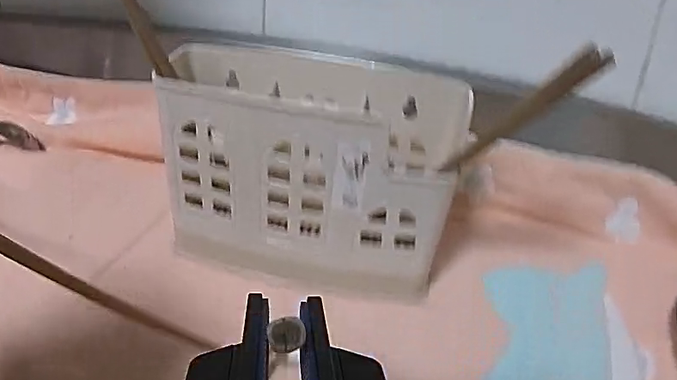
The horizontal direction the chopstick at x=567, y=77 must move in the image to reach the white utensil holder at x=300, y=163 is left.
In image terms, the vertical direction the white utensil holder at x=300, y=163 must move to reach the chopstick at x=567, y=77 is up.
